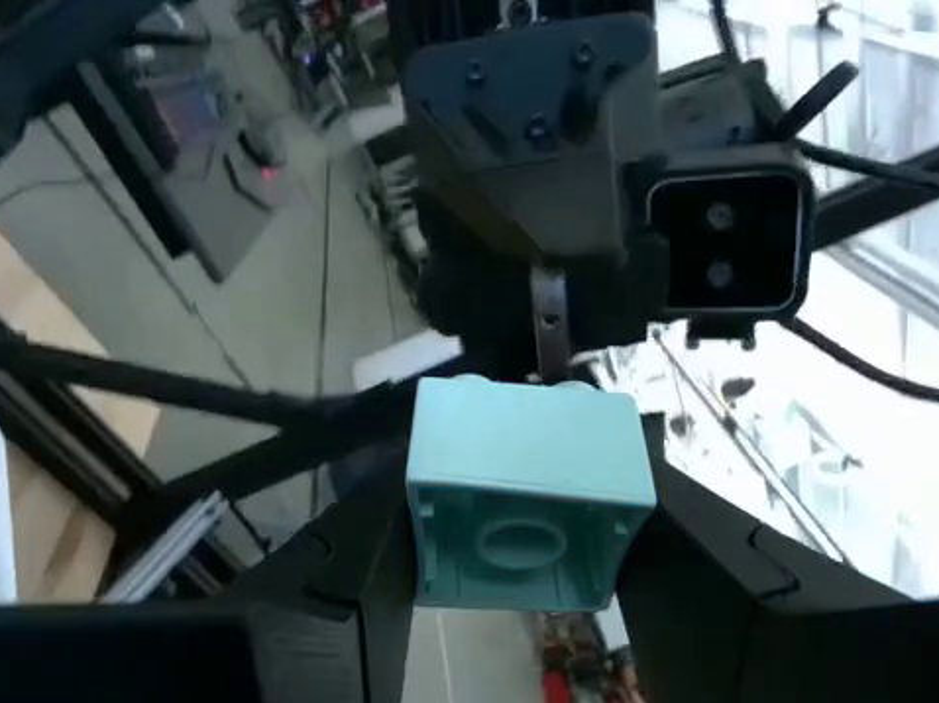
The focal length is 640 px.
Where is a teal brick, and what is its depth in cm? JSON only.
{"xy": [519, 482], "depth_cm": 8.0}
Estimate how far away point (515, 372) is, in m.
0.198
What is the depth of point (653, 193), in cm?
18.7
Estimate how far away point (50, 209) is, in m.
2.121
